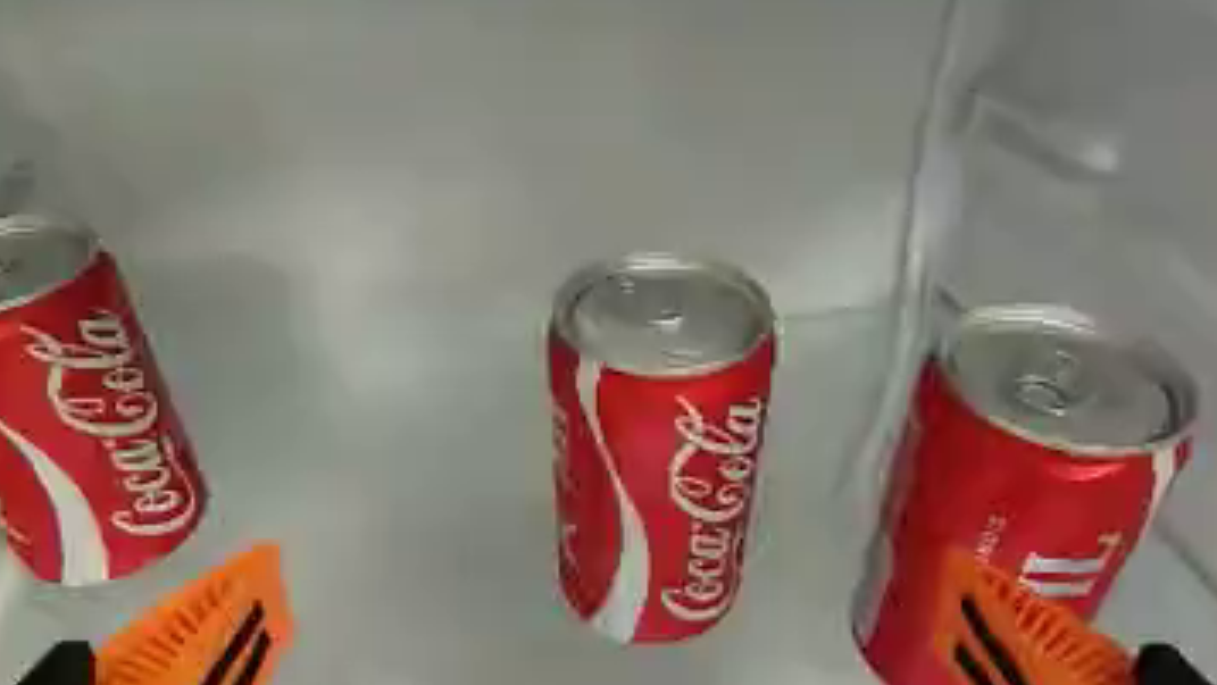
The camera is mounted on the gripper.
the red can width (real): 55 millimeters.
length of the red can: 116 millimeters.
